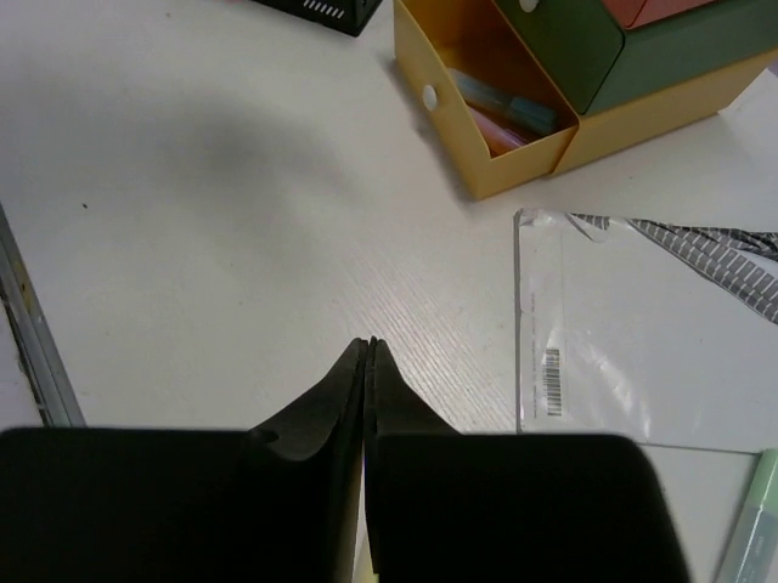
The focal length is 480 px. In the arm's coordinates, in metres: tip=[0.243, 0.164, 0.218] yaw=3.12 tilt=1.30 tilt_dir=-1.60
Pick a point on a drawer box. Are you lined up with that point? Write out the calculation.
Drawer box: pixel (603, 66)
Where the gripper would land if lowered vertically: (368, 437)
Gap right in the image ≈ 0.148 m
Gap up in the image ≈ 0.221 m
Image right, in the arm's axes = (cos(yaw), sin(yaw)) = (cos(3.12), sin(3.12)) = (-1.000, 0.022)
Image up, in the arm's axes = (-sin(yaw), cos(yaw)) = (-0.022, -1.000)
Move = gap right × image right + gap up × image up = 0.148 × (-1.000, 0.022) + 0.221 × (-0.022, -1.000) = (-0.153, -0.218) m
Target = tip + move = (0.243, 0.164) + (-0.153, -0.218) = (0.090, -0.054) m
Distance to move = √((-0.153)² + (-0.218)²) = 0.266 m
Lined up (within 0.02 m)? 0.266 ≥ 0.02, so no
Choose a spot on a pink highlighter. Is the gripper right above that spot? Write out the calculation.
Pink highlighter: pixel (501, 140)
Where the gripper would land if lowered vertically: (368, 437)
Gap right in the image ≈ 0.108 m
Gap up in the image ≈ 0.245 m
Image right, in the arm's axes = (cos(yaw), sin(yaw)) = (cos(3.12), sin(3.12)) = (-1.000, 0.022)
Image up, in the arm's axes = (-sin(yaw), cos(yaw)) = (-0.022, -1.000)
Move = gap right × image right + gap up × image up = 0.108 × (-1.000, 0.022) + 0.245 × (-0.022, -1.000) = (-0.113, -0.243) m
Target = tip + move = (0.243, 0.164) + (-0.113, -0.243) = (0.130, -0.079) m
Distance to move = √((-0.113)² + (-0.243)²) = 0.268 m
Lined up (within 0.02 m)? 0.268 ≥ 0.02, so no
